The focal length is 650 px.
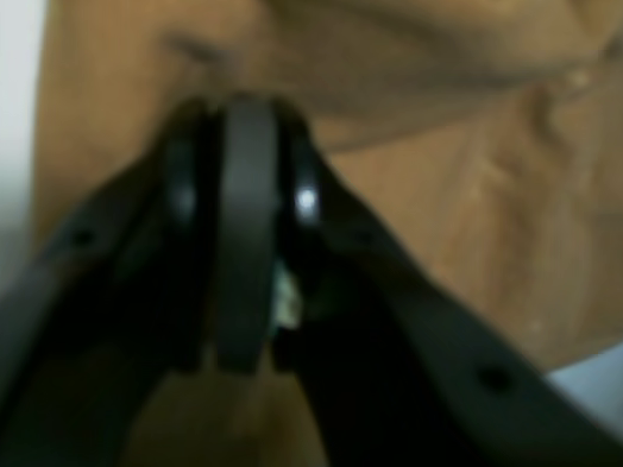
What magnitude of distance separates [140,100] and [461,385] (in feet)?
0.263

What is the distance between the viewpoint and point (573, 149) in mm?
183

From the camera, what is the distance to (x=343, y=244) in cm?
8.9

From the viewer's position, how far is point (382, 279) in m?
0.082

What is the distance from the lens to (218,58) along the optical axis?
12.2cm

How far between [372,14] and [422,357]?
0.079 metres

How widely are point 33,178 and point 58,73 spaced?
0.072 ft

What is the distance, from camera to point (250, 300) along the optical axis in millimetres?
97

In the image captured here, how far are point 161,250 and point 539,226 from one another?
12.4cm

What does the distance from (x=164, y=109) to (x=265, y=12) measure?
27mm

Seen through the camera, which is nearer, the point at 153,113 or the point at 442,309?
the point at 442,309

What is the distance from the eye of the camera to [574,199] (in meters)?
0.190

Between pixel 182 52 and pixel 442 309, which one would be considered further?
pixel 182 52

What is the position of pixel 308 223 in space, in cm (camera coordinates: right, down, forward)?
(-0.1, -0.2, 9.4)

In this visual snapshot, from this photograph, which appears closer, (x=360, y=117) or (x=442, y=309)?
(x=442, y=309)

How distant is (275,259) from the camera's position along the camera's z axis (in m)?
0.099

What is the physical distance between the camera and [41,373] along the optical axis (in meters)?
0.069

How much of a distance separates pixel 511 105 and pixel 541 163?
0.070 feet

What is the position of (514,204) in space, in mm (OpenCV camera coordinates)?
(54, -8, 184)

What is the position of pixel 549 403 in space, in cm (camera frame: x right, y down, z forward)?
(2.3, 1.6, 6.8)

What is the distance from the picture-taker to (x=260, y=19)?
0.123 meters
